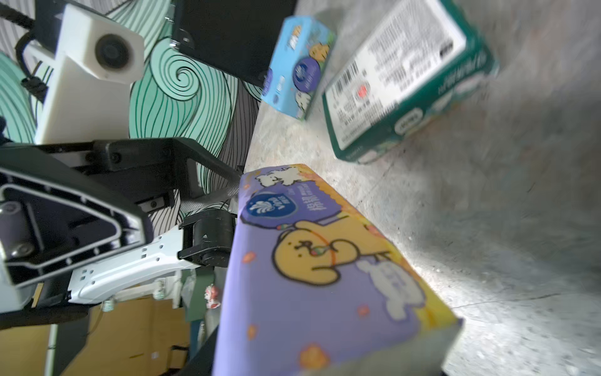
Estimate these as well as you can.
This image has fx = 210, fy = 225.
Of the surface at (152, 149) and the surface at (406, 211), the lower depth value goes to the surface at (152, 149).
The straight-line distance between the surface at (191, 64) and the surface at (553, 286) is 66.2 centimetres.
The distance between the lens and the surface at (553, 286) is 13.2 centimetres.
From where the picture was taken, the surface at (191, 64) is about 50.8 centimetres away.
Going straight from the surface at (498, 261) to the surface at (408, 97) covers 13.0 centimetres.
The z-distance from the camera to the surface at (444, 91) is 16.3 centimetres.
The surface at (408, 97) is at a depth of 16.4 centimetres.
